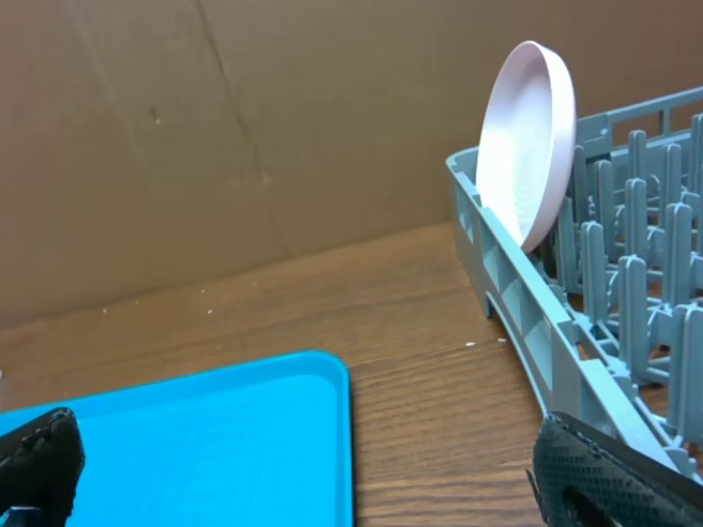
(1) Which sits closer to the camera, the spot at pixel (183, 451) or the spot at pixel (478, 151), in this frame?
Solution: The spot at pixel (183, 451)
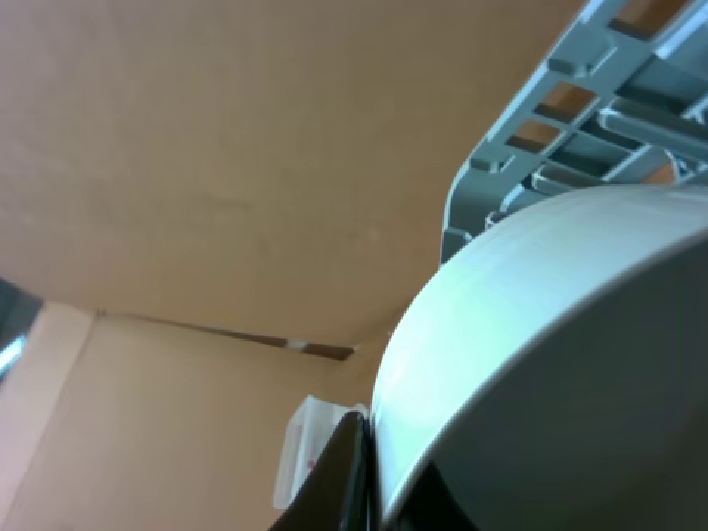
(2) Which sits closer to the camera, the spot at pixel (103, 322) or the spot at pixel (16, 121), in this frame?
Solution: The spot at pixel (16, 121)
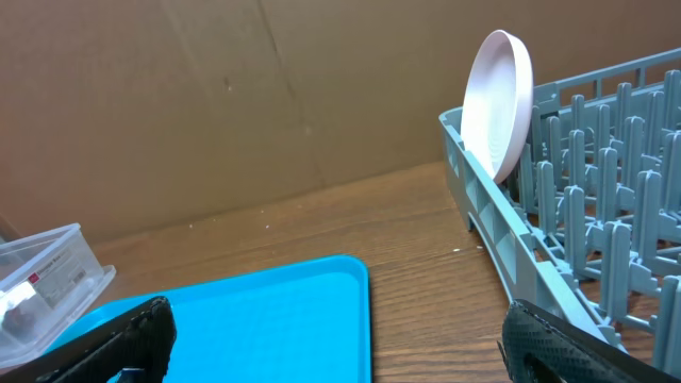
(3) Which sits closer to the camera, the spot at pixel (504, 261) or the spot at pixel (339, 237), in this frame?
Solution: The spot at pixel (504, 261)
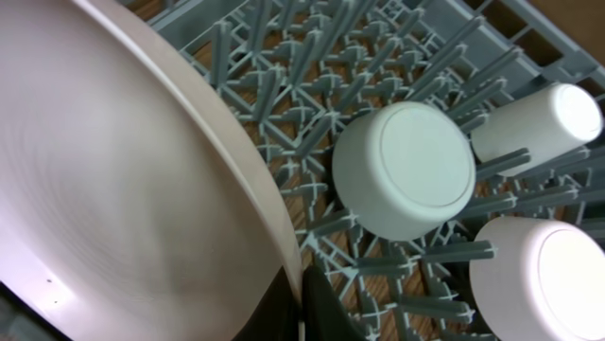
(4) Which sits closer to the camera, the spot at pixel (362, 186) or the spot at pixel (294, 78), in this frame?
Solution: The spot at pixel (362, 186)
